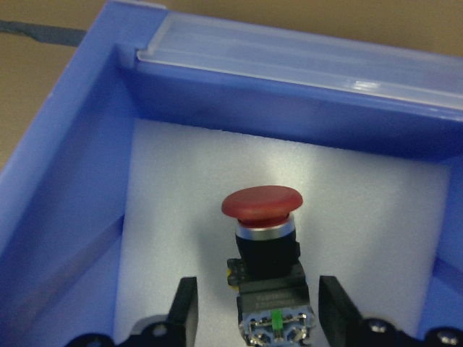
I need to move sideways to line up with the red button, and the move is 2 millimeters right.
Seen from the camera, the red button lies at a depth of 155 millimeters.
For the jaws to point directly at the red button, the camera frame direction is up.
